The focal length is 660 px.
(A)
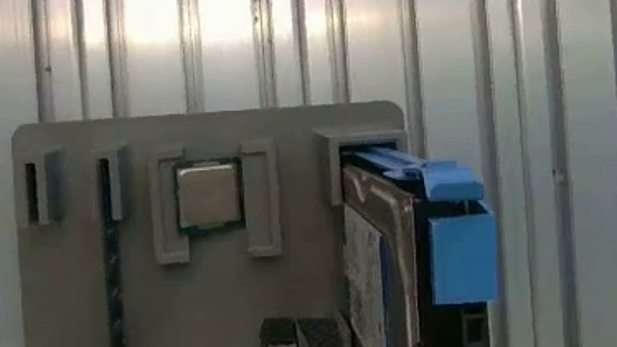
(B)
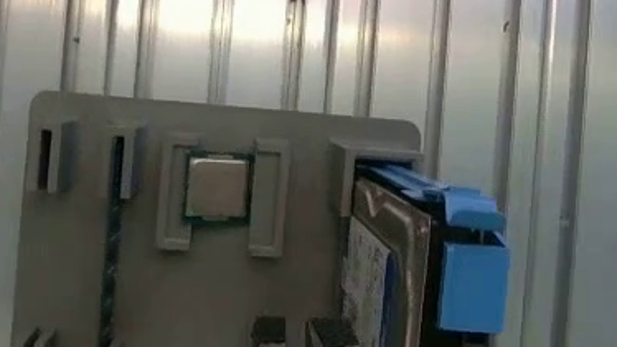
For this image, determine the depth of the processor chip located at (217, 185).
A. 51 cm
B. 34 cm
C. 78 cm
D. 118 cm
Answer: B. 34 cm
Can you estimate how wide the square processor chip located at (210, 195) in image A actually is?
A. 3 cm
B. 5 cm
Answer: A. 3 cm
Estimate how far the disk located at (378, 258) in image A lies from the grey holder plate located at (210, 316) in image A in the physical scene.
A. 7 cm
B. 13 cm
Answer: B. 13 cm
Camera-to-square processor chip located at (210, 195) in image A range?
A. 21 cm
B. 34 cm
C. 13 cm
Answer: B. 34 cm
